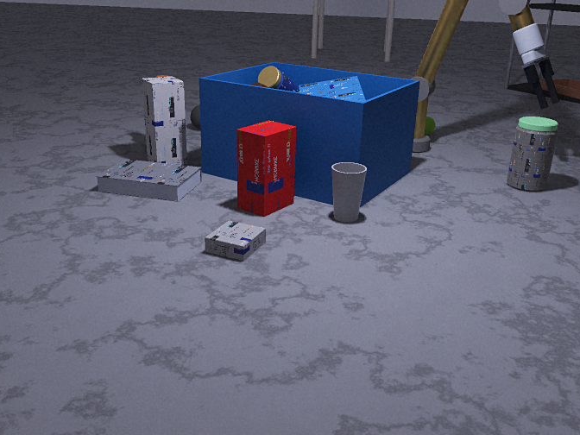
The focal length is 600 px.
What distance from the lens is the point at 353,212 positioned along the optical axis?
1155 mm

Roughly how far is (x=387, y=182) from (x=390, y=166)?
0.037 m

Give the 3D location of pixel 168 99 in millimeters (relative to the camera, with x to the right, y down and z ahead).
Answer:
(-279, -271, 1381)

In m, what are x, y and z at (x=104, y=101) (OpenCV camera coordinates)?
(-0.639, -0.399, 2.062)

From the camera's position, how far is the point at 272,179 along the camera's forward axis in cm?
116.3

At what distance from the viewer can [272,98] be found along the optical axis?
1236 mm

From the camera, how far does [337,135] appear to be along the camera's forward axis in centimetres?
118.3

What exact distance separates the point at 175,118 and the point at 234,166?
0.632 ft

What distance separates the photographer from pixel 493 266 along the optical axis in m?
1.008

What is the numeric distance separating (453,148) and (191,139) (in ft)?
2.380

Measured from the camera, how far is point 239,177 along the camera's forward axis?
3.881ft

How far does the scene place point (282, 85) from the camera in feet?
4.687

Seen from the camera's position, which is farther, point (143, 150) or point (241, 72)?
point (143, 150)

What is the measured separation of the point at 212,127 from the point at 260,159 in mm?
258

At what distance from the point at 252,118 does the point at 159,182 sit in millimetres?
239

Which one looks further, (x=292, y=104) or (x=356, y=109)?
(x=292, y=104)

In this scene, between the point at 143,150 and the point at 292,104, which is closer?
the point at 292,104

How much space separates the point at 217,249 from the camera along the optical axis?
101.5cm

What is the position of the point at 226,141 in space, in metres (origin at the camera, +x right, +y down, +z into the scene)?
(-0.142, -0.170, 1.337)

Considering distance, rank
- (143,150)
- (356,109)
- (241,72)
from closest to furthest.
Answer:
(356,109) → (241,72) → (143,150)

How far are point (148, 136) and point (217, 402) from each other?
904 millimetres

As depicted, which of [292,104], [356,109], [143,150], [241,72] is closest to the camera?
[356,109]

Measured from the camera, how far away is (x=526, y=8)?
1.406 meters
